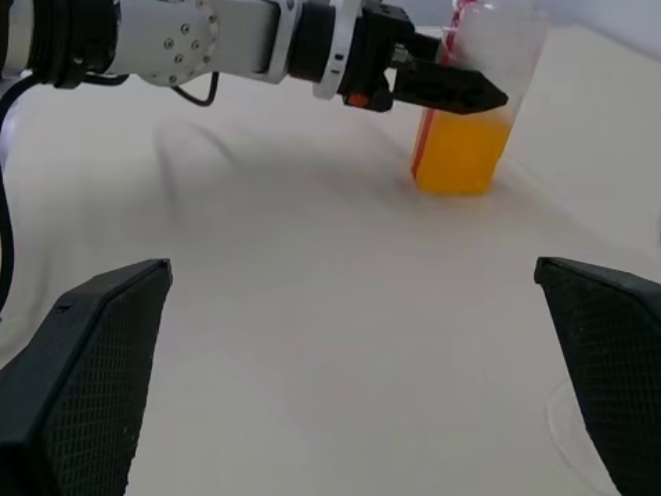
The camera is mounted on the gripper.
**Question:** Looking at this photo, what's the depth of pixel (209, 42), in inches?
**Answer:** Somewhere near 11.9 inches.

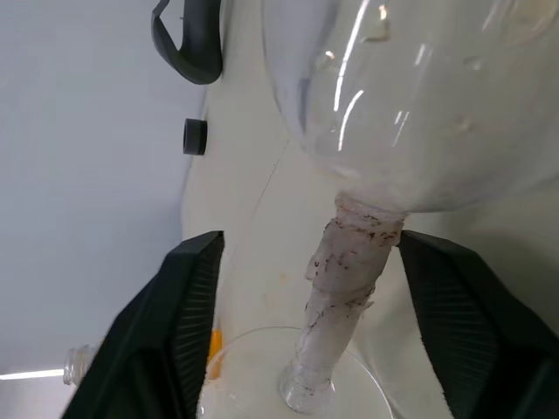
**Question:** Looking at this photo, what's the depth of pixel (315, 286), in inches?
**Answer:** Somewhere near 4.0 inches.

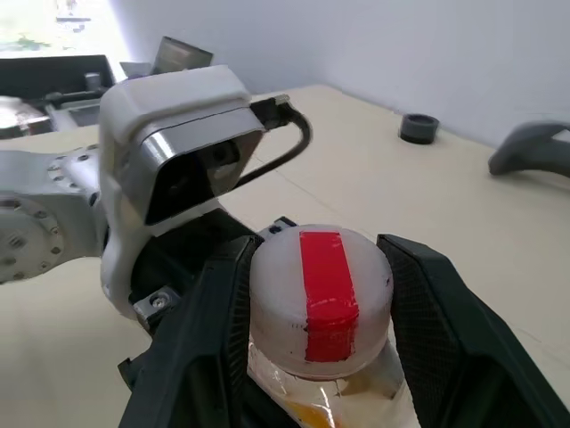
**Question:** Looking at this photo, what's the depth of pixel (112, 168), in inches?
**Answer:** Somewhere near 4.4 inches.

